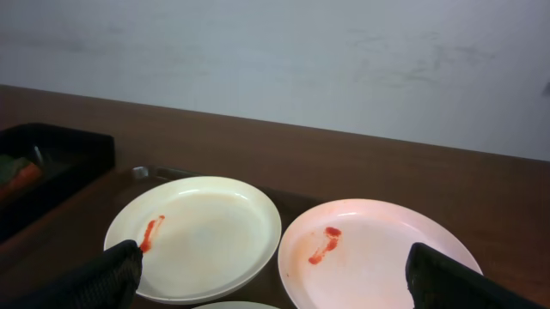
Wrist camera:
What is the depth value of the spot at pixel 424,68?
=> 20.7 inches.
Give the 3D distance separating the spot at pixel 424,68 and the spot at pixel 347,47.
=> 5.9 inches.
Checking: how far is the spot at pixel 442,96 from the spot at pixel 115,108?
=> 28.1 inches.
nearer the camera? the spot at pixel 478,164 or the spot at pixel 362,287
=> The spot at pixel 362,287.
